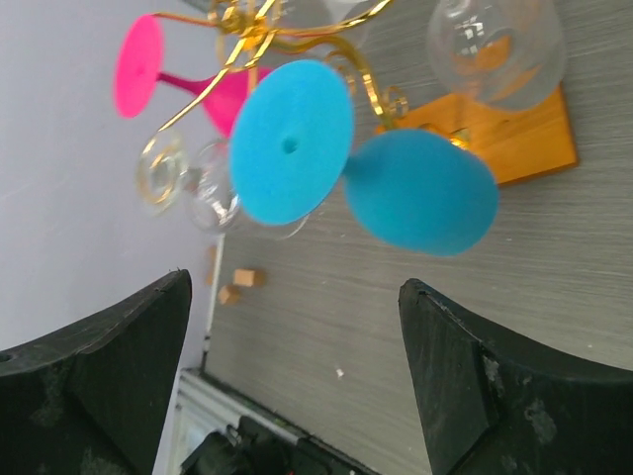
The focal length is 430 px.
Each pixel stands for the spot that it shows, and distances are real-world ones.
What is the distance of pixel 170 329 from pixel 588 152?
428mm

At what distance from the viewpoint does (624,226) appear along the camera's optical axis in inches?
15.21

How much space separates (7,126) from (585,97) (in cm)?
74.4

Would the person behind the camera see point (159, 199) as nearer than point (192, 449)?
Yes

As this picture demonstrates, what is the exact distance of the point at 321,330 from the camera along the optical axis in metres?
0.618

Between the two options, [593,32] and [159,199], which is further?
[593,32]

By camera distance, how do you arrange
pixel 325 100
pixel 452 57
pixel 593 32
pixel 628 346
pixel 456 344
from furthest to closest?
pixel 593 32, pixel 628 346, pixel 452 57, pixel 325 100, pixel 456 344

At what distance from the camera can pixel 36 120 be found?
63.8 cm

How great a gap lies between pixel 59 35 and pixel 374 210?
66.3cm

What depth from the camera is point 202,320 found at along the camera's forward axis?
0.863 metres

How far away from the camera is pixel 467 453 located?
0.091m

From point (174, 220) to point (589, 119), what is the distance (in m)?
0.682

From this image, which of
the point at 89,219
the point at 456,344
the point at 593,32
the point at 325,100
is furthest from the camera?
the point at 89,219

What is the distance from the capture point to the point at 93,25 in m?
0.686

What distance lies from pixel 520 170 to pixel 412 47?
0.777ft

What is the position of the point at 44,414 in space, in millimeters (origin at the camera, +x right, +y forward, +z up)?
(-42, 64, -27)

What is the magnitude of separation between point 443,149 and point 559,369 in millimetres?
209

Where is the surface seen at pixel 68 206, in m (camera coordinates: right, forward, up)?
(-0.407, 0.683, 0.051)

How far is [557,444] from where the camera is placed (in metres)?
0.062

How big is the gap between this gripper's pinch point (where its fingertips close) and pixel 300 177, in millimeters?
59

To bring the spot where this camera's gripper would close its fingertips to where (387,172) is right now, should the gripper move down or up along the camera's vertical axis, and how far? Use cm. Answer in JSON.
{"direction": "up", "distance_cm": 5.4}

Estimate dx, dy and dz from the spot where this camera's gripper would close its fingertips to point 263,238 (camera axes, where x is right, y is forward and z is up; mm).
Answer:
(-82, 579, 15)

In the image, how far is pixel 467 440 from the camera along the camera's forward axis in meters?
0.091

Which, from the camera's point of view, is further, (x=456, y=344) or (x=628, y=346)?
(x=628, y=346)

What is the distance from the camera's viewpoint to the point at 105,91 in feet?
2.330

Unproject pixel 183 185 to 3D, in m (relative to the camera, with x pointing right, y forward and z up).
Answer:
(-0.083, 0.264, 0.032)

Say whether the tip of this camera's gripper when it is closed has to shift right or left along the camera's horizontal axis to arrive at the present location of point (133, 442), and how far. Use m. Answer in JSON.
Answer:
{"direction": "left", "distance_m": 0.035}
